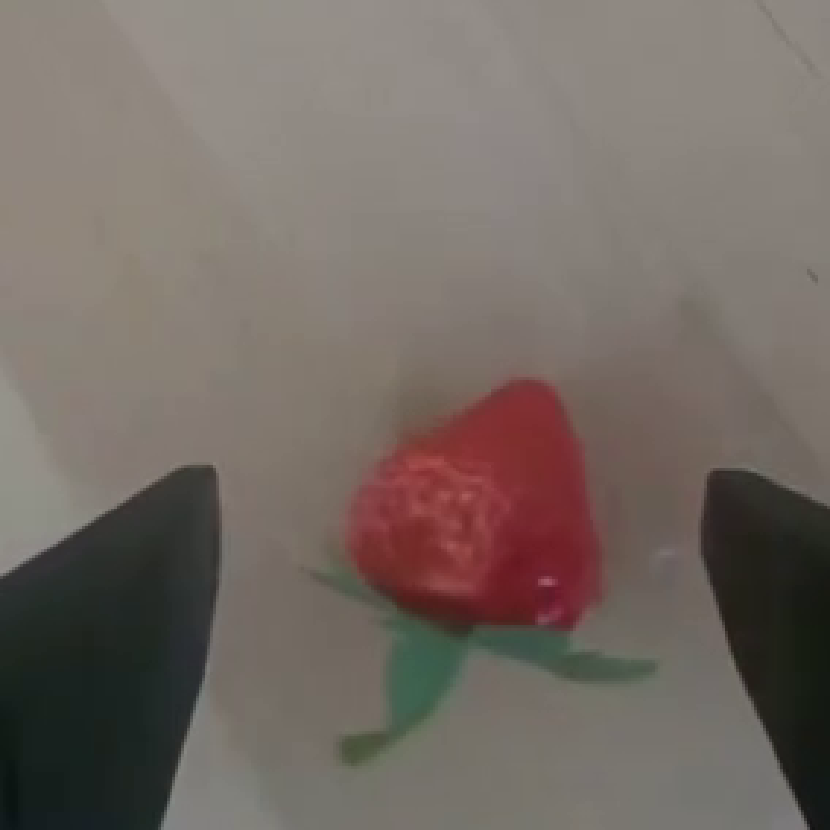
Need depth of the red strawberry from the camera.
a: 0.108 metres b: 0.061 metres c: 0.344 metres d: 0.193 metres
a: 0.108 metres
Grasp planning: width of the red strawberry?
0.029 metres.
